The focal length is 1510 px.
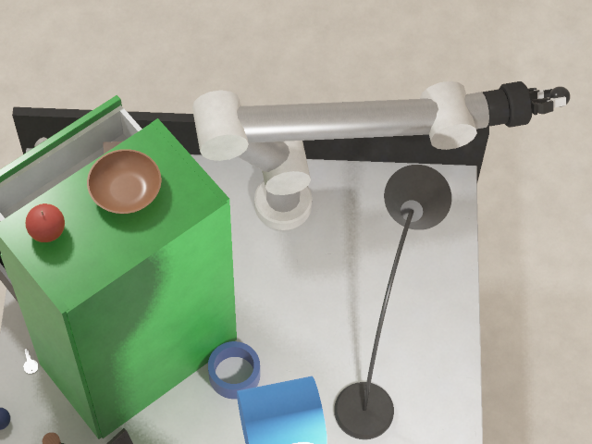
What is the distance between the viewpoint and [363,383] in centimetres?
288.0

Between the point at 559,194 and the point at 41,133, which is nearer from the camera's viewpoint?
the point at 41,133

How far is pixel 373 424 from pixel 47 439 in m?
0.624

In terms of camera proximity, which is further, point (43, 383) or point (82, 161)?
point (43, 383)

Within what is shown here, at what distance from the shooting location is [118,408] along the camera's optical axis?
9.119 ft

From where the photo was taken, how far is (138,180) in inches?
96.53

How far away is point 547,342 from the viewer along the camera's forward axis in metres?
3.650

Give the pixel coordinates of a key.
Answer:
(30, 363)

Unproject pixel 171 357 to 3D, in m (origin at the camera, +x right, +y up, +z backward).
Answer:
(-0.229, -0.249, -2.769)

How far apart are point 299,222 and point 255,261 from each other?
0.390 feet

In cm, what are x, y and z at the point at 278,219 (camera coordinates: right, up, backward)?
(-3.4, 0.5, -302.6)

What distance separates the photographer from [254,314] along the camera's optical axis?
9.728ft

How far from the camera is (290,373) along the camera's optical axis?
2907mm

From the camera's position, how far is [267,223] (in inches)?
119.82

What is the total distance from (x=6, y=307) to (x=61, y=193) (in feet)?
1.952

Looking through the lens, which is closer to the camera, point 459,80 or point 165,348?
point 165,348

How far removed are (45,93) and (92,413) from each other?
4.765 feet

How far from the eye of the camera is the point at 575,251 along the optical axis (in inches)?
148.42
